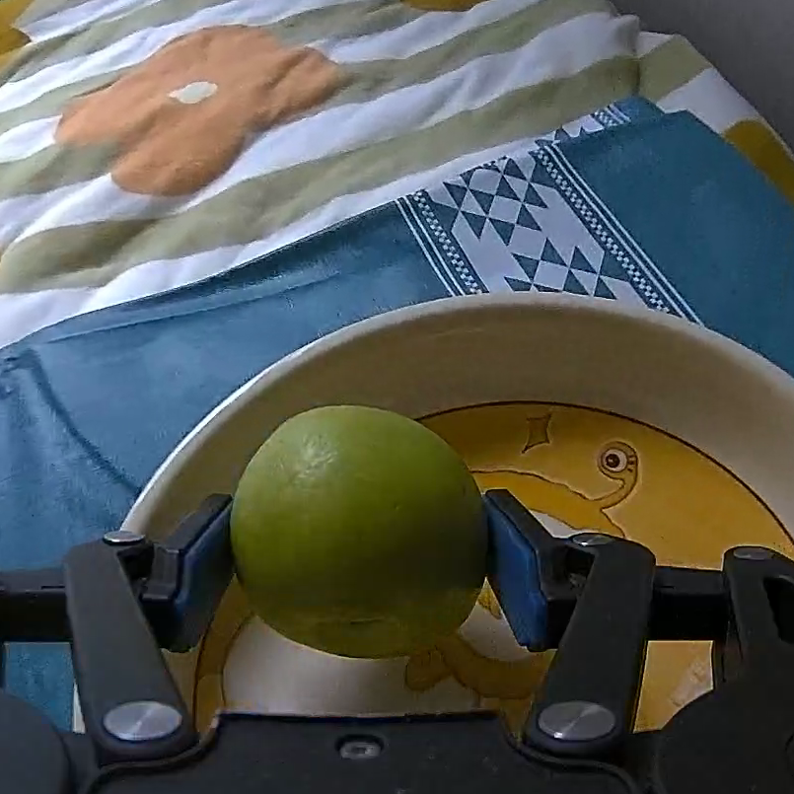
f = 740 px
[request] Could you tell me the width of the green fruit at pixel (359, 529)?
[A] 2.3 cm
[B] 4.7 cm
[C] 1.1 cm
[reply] B
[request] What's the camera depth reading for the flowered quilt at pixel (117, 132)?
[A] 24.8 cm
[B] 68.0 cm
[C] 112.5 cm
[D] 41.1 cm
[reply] B
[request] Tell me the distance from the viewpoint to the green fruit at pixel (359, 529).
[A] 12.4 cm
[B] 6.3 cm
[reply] A
